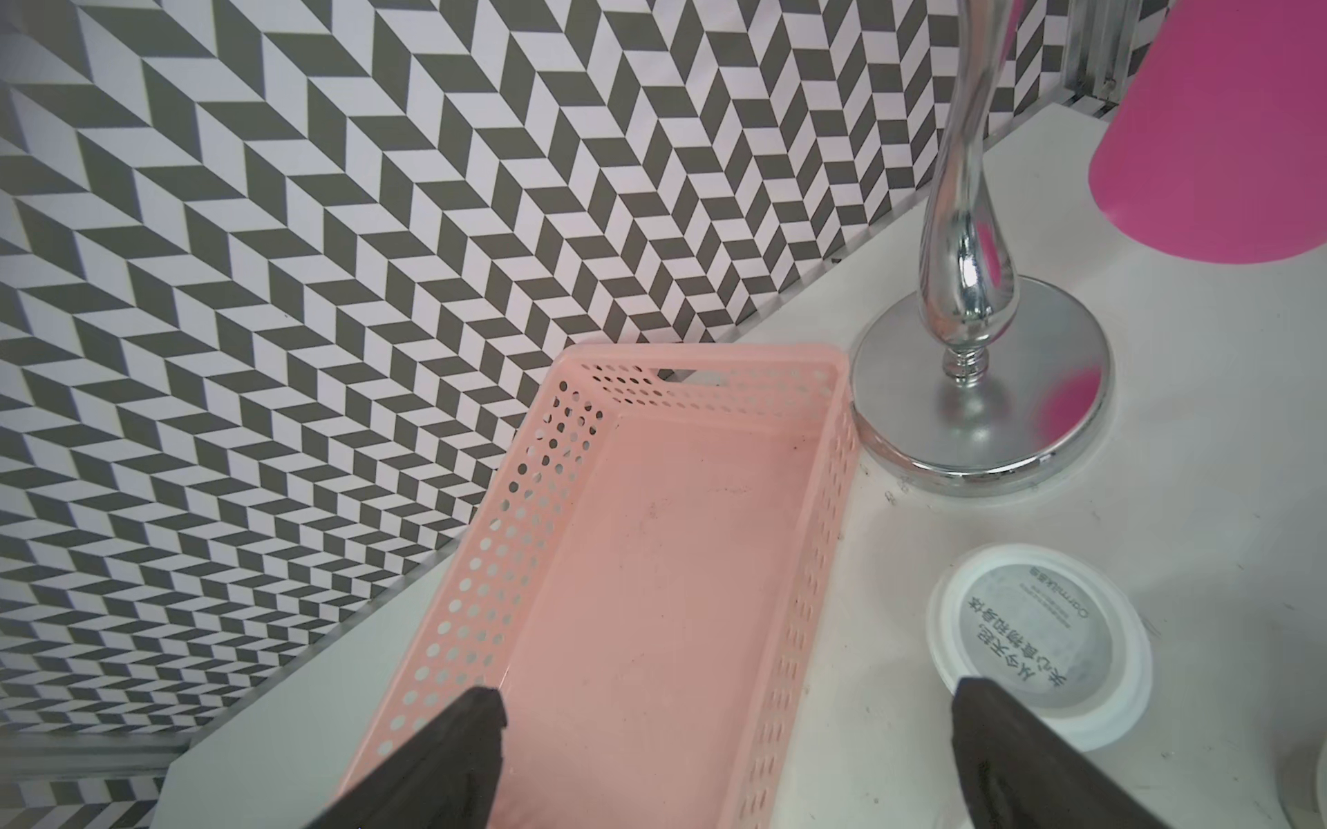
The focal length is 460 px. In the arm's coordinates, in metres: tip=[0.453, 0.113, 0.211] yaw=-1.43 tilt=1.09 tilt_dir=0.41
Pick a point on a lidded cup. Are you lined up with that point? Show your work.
Lidded cup: at (1037, 633)
Going straight down, the gripper lands at: (874, 732)
Gap right in the image ≈ 0.078 m
Gap up in the image ≈ 0.029 m
Image right, in the arm's axes = (cos(yaw), sin(yaw)) = (cos(-1.43), sin(-1.43)) = (0.140, -0.990)
Image up, in the arm's axes = (-sin(yaw), cos(yaw)) = (0.990, 0.140)
Move = gap right × image right + gap up × image up = 0.078 × (0.140, -0.990) + 0.029 × (0.990, 0.140) = (0.040, -0.073) m
Goal = tip + move = (0.453, 0.113) + (0.040, -0.073) = (0.493, 0.040) m
Length of the move = √(0.040² + (-0.073)²) = 0.083 m
Lined up (within 0.02 m)? 0.083 ≥ 0.02, so no
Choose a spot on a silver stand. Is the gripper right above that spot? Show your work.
Silver stand: at (983, 401)
Going straight down, the gripper lands at: (874, 732)
Gap right in the image ≈ 0.095 m
Gap up in the image ≈ 0.158 m
Image right, in the arm's axes = (cos(yaw), sin(yaw)) = (cos(-1.43), sin(-1.43)) = (0.140, -0.990)
Image up, in the arm's axes = (-sin(yaw), cos(yaw)) = (0.990, 0.140)
Move = gap right × image right + gap up × image up = 0.095 × (0.140, -0.990) + 0.158 × (0.990, 0.140) = (0.170, -0.072) m
Goal = tip + move = (0.453, 0.113) + (0.170, -0.072) = (0.623, 0.041) m
Length of the move = √(0.170² + (-0.072)²) = 0.185 m
Lined up (within 0.02 m)? 0.185 ≥ 0.02, so no
